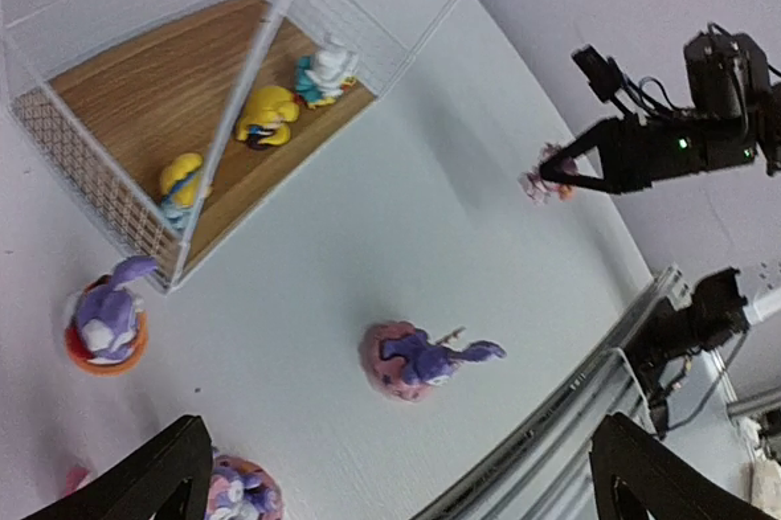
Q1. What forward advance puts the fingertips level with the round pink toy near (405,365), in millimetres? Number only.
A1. 173

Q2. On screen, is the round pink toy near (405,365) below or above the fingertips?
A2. above

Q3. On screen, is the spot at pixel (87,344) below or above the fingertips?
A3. above

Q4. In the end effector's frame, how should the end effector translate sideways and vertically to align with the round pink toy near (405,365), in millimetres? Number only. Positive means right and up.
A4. 1, -140

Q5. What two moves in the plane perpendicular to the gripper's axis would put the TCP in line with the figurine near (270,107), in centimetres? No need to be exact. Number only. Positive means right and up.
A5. -10, 3

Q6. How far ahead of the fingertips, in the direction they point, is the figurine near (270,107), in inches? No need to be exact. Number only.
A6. 10

